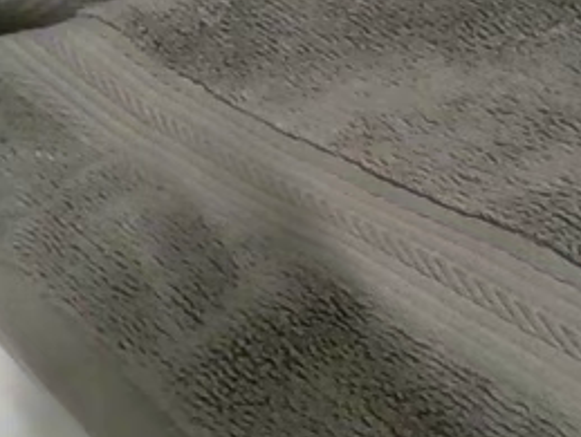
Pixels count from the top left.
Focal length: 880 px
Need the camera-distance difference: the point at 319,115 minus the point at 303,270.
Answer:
1.8 inches.
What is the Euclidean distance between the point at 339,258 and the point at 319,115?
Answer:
2.4 inches.
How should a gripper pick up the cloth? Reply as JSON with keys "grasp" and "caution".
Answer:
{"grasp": "pinch a fold or edge of the fabric", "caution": "avoid snagging the loops"}
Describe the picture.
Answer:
A close-up, slightly blurry view of a grey-brown terry cloth with a flat woven band running diagonally across it and a small pale area in the bottom left corner.
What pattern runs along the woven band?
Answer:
Slanted, rope-like ribs
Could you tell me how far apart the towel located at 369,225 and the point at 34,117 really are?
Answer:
4.9 inches.
